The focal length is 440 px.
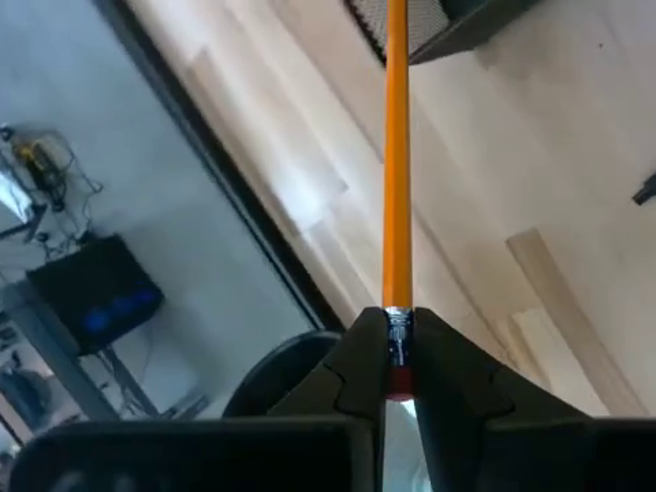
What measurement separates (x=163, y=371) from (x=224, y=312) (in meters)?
0.797

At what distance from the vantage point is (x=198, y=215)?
1.923 meters

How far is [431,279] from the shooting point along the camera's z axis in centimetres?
33.2

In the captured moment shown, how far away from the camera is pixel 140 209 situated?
215.9cm

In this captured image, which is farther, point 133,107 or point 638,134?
point 133,107

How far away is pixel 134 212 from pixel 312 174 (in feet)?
6.748

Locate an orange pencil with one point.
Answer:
[394,164]

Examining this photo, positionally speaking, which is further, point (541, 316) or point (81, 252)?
point (81, 252)

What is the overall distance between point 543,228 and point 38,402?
2929 mm

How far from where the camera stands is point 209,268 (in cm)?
203.3

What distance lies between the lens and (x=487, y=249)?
11.53 inches

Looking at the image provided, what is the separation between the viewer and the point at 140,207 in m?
2.149

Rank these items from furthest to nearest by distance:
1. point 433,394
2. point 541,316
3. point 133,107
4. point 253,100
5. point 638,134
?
point 133,107 → point 253,100 → point 541,316 → point 638,134 → point 433,394

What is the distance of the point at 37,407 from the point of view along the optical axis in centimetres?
247.8

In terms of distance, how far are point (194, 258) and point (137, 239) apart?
41.3cm

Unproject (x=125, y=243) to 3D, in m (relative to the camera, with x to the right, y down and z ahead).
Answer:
(-1.045, -0.010, 2.353)

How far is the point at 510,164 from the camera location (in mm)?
260

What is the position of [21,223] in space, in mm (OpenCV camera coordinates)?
(-1716, -126, 2581)
